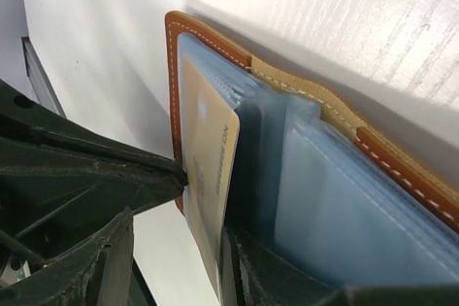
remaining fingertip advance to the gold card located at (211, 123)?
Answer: 0.5 inches
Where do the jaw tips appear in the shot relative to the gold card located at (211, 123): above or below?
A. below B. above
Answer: A.
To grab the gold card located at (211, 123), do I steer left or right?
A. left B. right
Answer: B.
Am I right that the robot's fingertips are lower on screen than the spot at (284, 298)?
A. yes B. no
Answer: B.
